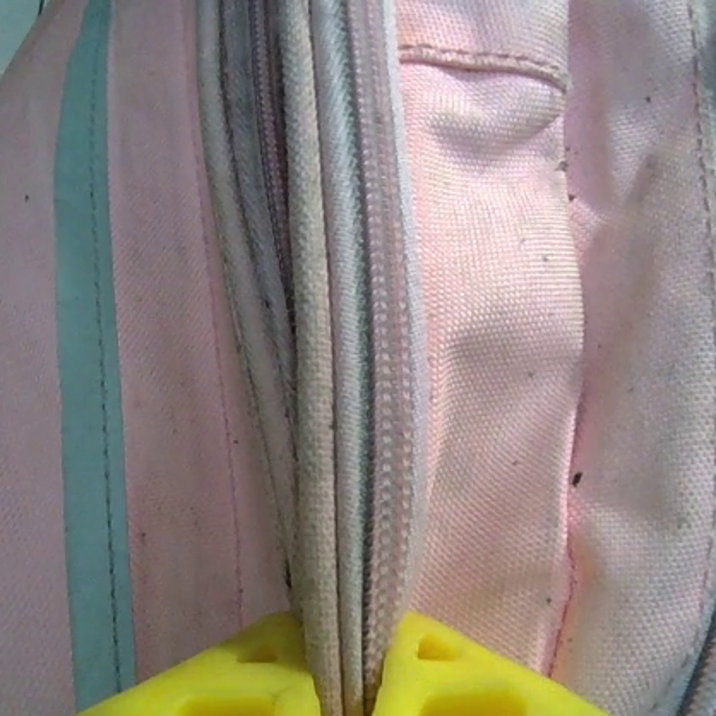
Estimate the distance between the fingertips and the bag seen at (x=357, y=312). 48mm away.
